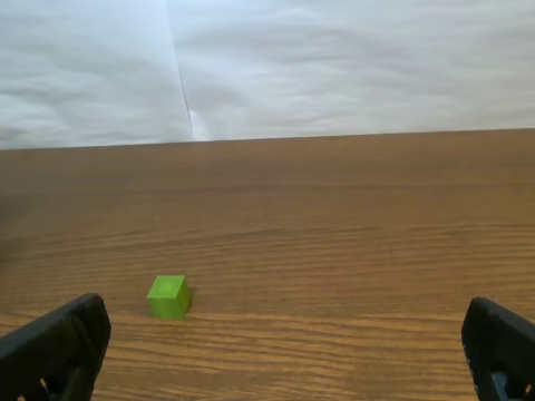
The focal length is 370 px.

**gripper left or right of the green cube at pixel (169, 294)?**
right

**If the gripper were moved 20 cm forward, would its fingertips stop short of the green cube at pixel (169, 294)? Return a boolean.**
false

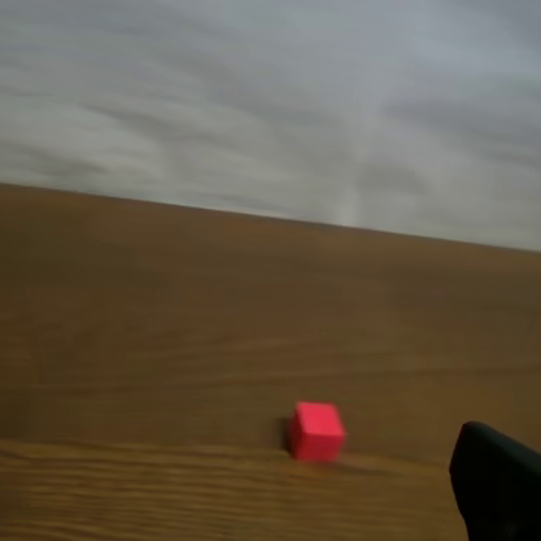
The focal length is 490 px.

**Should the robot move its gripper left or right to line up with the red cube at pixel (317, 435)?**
right

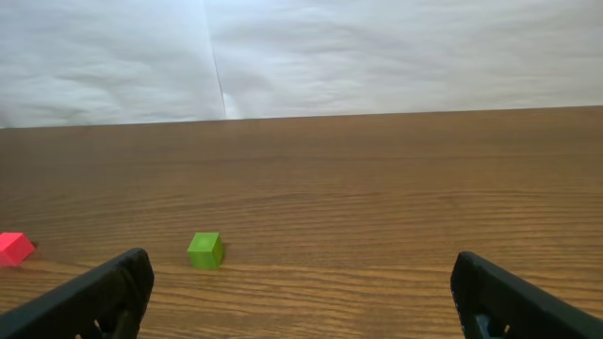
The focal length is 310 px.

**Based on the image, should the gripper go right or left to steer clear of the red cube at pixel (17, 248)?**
right

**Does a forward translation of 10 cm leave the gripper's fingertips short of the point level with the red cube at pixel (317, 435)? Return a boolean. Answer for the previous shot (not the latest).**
true

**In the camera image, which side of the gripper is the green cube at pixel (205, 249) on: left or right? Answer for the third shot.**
left

